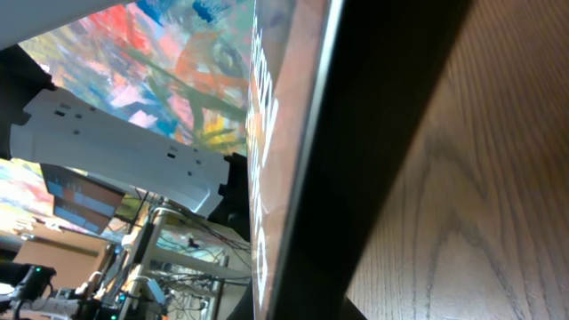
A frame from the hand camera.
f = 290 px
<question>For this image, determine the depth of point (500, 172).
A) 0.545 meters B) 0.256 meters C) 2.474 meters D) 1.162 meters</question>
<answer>B</answer>
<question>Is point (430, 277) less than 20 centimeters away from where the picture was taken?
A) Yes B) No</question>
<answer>B</answer>
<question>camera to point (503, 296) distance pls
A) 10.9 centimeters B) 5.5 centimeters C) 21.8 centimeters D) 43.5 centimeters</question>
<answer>C</answer>
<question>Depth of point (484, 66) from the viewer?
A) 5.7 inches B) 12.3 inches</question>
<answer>B</answer>
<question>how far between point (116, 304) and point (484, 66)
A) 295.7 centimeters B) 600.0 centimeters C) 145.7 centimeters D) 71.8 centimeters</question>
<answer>C</answer>
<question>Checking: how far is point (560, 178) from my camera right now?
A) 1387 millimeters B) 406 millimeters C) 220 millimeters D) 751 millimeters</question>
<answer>C</answer>
